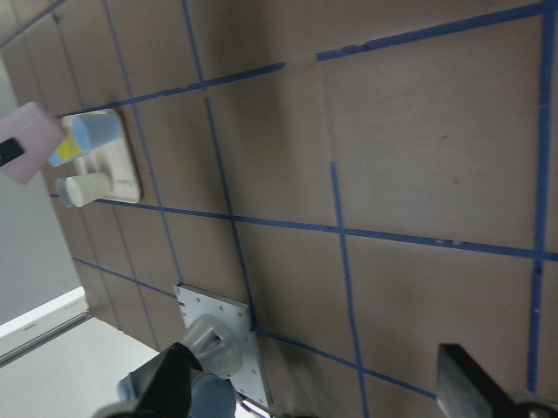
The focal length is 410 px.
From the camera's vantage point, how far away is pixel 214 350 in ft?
2.76

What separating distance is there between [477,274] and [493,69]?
0.757 ft

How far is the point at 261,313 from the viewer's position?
796mm

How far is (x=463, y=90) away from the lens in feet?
1.36

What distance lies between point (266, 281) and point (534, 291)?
0.43 m

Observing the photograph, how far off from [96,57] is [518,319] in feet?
2.94

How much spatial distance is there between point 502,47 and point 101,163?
3.014ft

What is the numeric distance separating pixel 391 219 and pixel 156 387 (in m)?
0.45

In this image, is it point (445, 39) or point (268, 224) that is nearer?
point (445, 39)

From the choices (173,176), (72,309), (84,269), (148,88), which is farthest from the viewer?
(72,309)

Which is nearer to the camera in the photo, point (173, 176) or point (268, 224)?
point (268, 224)

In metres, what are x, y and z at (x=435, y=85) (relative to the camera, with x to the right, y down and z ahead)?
(0.165, -0.131, 0.431)

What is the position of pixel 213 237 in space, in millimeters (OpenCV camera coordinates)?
(-136, 57, 813)

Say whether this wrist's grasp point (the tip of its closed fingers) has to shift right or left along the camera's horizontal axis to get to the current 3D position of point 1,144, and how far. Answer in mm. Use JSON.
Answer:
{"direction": "left", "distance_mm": 311}

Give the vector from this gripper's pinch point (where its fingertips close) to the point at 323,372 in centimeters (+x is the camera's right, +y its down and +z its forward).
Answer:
(6.5, 23.9, 57.6)

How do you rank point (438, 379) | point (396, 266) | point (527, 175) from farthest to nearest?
1. point (396, 266)
2. point (527, 175)
3. point (438, 379)

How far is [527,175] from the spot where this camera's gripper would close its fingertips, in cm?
35.0

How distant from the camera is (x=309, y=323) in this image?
27.95 inches

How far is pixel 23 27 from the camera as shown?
41.36 inches

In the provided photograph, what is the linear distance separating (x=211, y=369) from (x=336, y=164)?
20.55 inches

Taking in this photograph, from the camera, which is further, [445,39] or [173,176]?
[173,176]

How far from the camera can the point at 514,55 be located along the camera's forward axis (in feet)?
1.23

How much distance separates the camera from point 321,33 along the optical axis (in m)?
0.50

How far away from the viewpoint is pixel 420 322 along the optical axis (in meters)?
0.55

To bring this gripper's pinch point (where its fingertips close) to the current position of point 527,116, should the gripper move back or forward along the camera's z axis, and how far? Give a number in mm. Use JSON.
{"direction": "forward", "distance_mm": 225}

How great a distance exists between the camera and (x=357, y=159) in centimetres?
52.7

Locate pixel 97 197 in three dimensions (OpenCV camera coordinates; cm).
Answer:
(-45.7, -3.0, 101.1)
